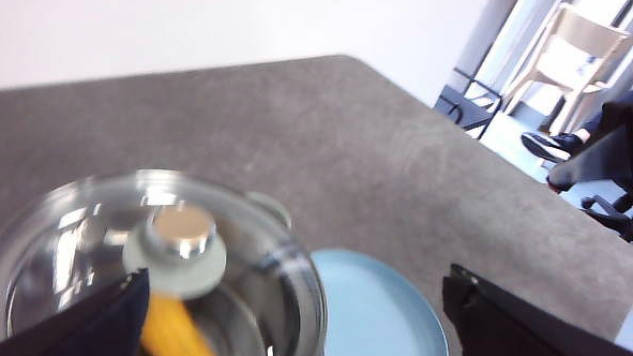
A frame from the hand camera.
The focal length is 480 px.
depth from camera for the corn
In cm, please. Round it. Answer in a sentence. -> From where the picture was taken, the corn is about 38 cm away.
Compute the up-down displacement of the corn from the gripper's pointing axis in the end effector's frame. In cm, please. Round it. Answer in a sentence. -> In the wrist view, the vertical jog that puts the tool tip in line with the corn is 18 cm down.
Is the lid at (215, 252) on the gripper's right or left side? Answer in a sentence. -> The lid at (215, 252) is positioned to the gripper's left.
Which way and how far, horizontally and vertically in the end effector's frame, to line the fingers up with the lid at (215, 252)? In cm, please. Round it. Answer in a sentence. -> In the end effector's frame, pointing the fingers straight at the lid at (215, 252) calls for a shift of 6 cm to the left and 10 cm down.
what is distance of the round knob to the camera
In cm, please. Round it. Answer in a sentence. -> The camera sees the round knob at a depth of 33 cm.
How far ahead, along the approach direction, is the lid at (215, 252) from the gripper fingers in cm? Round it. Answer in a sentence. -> Along the gripper's pointing direction, the lid at (215, 252) lies ahead of the fingertips by 19 cm.
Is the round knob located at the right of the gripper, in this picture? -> No.
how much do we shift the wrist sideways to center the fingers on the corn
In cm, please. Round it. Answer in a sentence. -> The arm's lateral step to align the jaws with the corn is 10 cm to the left.
